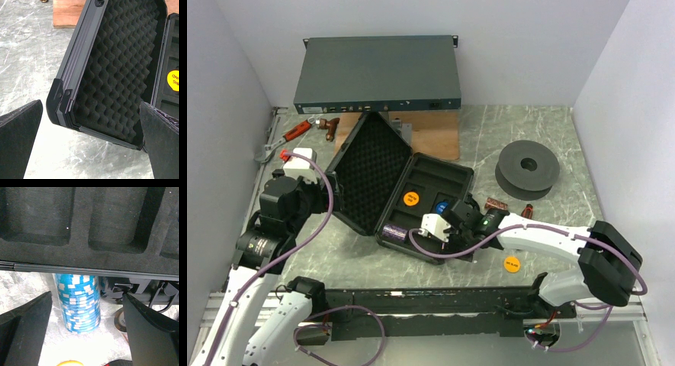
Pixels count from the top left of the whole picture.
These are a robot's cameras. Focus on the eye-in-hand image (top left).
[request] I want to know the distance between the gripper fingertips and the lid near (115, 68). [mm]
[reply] 138 mm
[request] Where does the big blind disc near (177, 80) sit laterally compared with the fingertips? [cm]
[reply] right by 18.3 cm
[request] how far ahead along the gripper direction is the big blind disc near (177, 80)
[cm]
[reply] 16.8 cm
